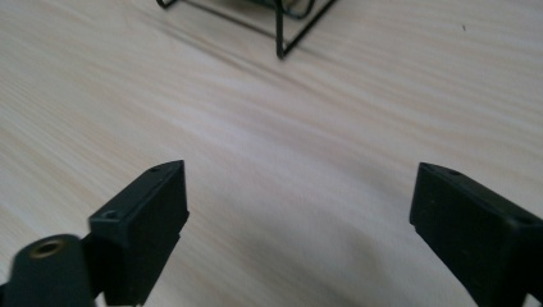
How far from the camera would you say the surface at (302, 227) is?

129 mm.

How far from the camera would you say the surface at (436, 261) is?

120 mm.

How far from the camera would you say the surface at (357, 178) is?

139 mm.

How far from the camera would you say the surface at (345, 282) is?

117 mm.

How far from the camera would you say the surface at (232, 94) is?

168 mm.

